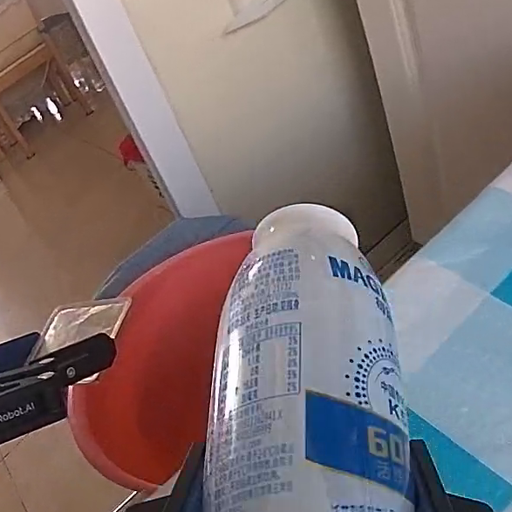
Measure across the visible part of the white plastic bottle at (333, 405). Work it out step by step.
Actual span ≈ 4.0 cm
Edges: (209, 408), (404, 404)
Apparent span = √((404 - 209)² + (408 - 404)²) = 195 px
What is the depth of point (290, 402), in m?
0.099
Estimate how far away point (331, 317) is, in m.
0.109
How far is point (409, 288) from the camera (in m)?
0.211
